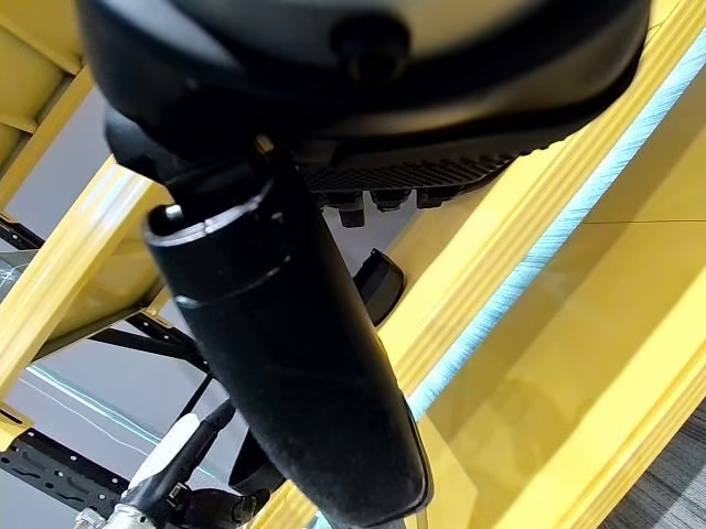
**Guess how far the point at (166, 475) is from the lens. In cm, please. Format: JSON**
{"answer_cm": 37.7}

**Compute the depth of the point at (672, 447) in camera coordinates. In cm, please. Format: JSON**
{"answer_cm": 55.6}

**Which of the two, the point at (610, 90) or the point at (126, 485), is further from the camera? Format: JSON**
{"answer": "point at (126, 485)"}

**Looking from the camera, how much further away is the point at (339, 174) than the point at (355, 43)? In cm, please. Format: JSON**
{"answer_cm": 2.7}

